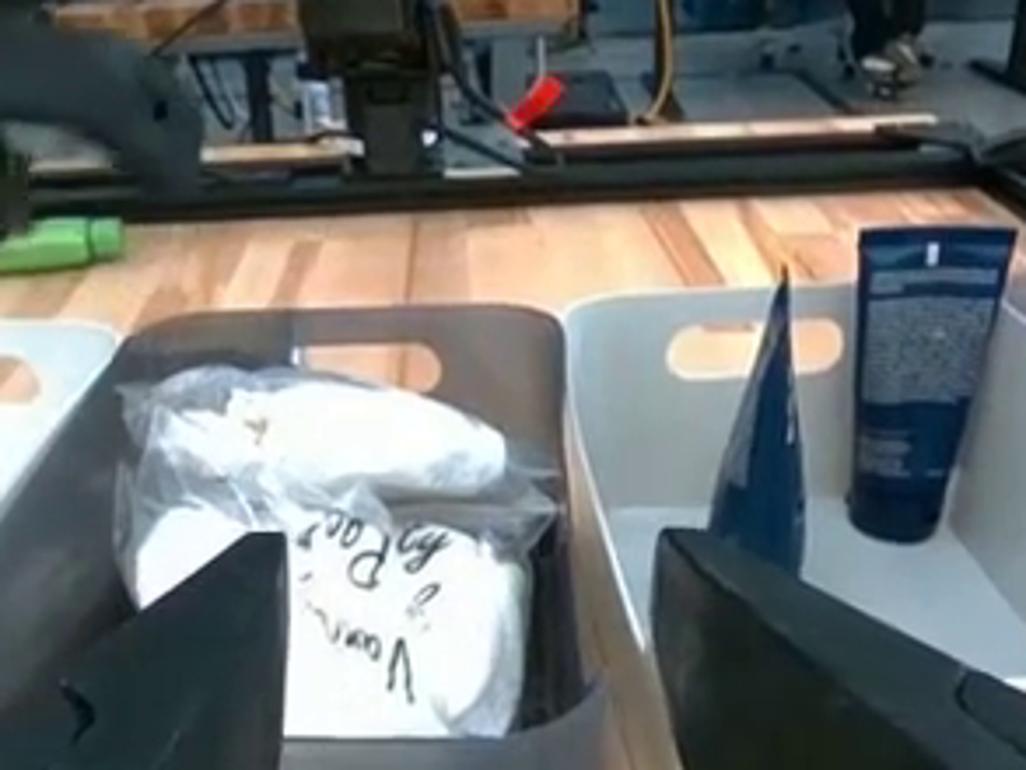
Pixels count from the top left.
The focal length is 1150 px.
(1) Width of the small dark tube at (908, 372) please. No need to be exact.
Solution: 4 centimeters.
(2) What's the span of the small dark tube at (908, 372) along its longest direction? No need to be exact.
Solution: 10 centimeters.
(3) Give me the depth of the small dark tube at (908, 372). No need to be exact.
Solution: 35 centimeters.
